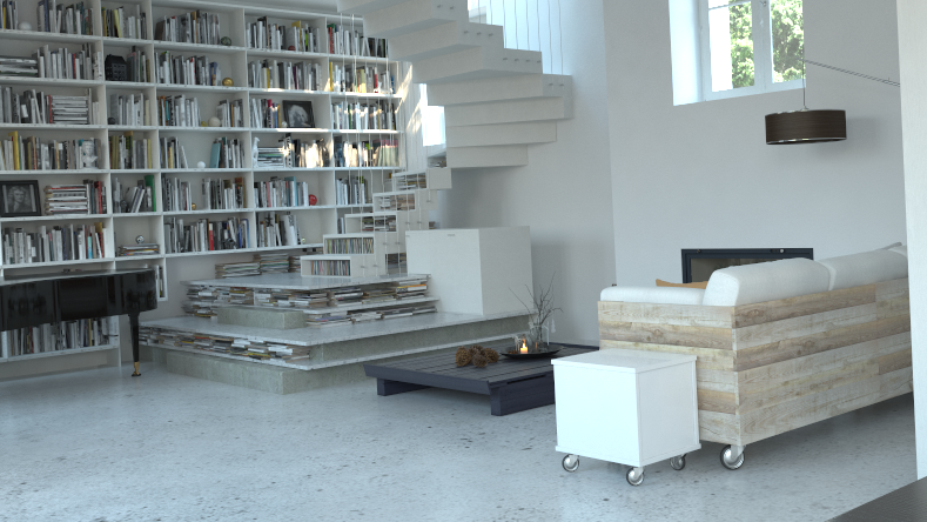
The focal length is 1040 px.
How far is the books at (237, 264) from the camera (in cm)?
963.9
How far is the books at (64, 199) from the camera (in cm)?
860.4
